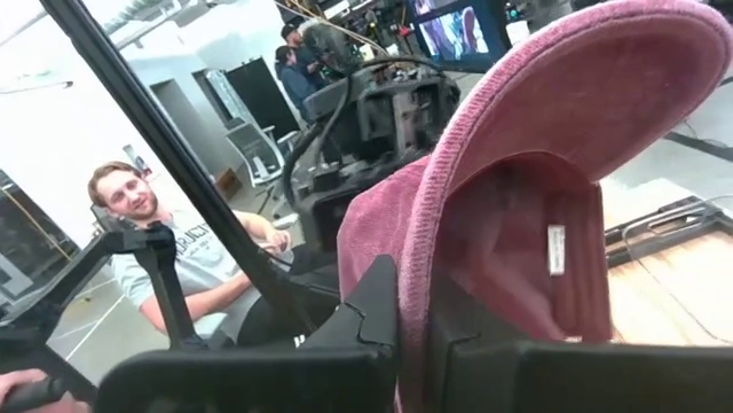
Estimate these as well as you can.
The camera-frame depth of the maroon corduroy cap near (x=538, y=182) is 16 cm.
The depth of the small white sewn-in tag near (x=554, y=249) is 16 cm.
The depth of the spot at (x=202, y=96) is 484 cm.
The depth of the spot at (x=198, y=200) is 57 cm.
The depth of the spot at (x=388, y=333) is 6 cm.
